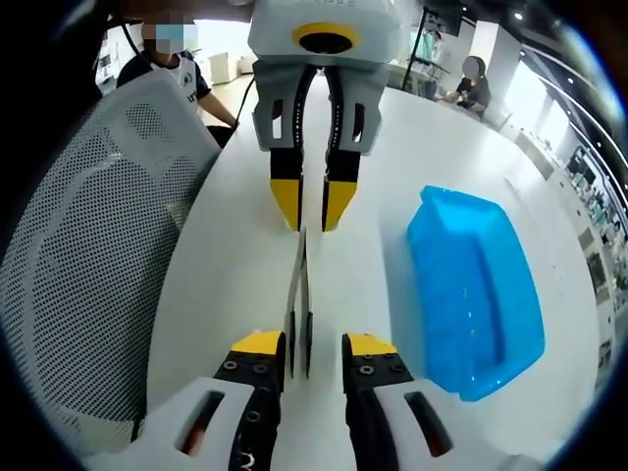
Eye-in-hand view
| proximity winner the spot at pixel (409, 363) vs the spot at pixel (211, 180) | The spot at pixel (409, 363). |
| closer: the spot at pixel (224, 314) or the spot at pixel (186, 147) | The spot at pixel (224, 314). |
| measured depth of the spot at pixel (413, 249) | 7 inches. |
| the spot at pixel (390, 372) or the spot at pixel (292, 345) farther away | The spot at pixel (292, 345). |
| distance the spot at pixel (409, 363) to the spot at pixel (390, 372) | 3 inches. |
